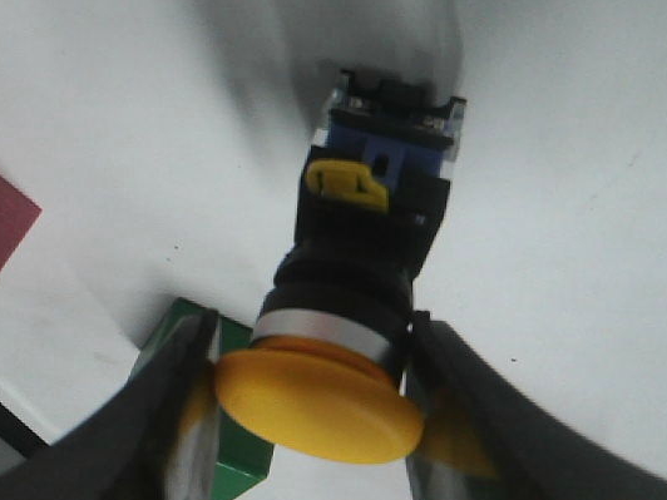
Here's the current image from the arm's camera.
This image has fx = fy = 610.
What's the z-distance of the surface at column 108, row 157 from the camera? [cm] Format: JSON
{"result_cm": 17.7}
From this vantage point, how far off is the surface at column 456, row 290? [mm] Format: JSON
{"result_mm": 195}
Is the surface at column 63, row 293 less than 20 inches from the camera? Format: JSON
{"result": true}
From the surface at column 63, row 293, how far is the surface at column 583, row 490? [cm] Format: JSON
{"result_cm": 21.2}
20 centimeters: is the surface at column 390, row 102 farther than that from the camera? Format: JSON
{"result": false}
